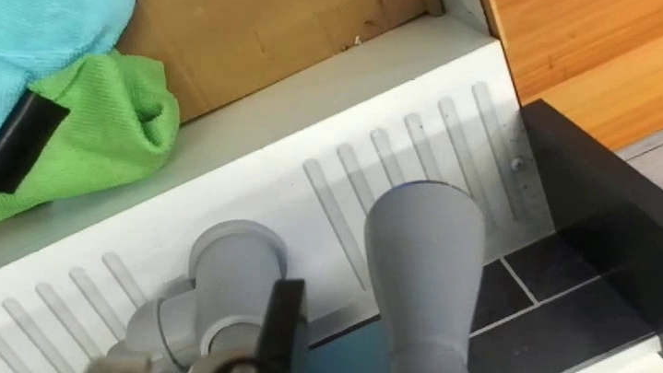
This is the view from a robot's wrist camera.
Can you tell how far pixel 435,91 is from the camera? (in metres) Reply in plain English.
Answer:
0.330 m, roughly.
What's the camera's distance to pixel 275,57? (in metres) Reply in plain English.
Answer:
Estimated at 0.410 m.
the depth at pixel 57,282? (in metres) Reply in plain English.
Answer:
The camera is 0.344 m from pixel 57,282.
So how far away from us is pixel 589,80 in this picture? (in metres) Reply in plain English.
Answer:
0.338 m or so.
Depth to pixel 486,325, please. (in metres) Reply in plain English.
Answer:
Close to 0.320 m.
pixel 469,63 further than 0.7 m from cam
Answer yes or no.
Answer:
no
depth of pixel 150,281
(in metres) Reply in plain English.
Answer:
0.350 m or so.
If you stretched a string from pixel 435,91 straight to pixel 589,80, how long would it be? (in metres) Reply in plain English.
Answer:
Roughly 0.081 m in a straight line.
